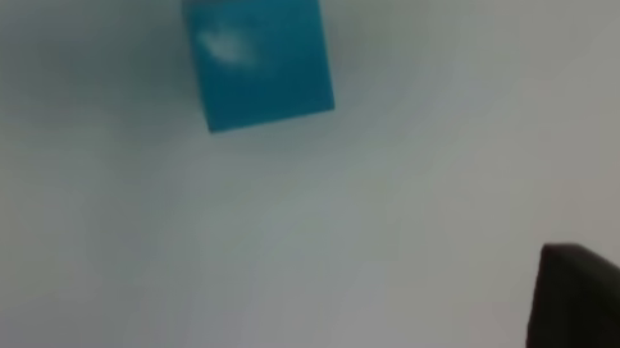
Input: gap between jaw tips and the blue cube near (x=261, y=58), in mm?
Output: 120
